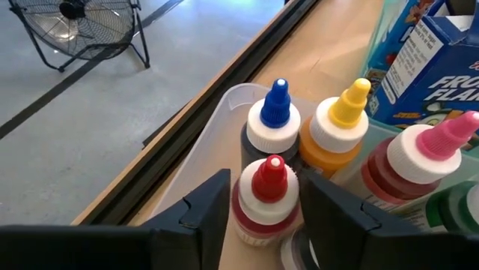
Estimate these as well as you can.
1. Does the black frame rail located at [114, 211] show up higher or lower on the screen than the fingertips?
lower
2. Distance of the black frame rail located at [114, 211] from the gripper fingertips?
13.1 cm
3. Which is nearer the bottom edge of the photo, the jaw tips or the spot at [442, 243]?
the spot at [442, 243]
